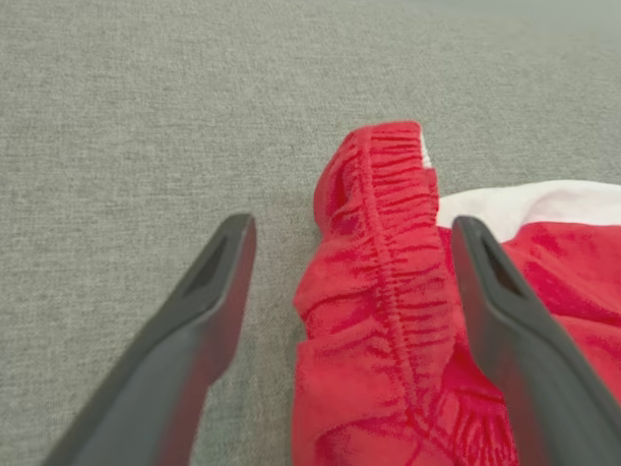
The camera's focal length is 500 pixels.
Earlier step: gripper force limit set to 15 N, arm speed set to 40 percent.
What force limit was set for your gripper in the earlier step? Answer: 15 N
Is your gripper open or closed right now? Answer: It is open.
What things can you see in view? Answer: I can see a crumpled red garment with some white fabric, a plain grey surface, and two dark gripper fingers.
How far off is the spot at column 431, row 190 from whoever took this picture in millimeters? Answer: Around 129 millimetres.
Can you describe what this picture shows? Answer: My gripper is reaching toward a bunched-up piece of red and white clothing with a gathered, stitched band, lying on a grey surface.
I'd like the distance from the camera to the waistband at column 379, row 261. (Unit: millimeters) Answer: Around 116 millimetres.
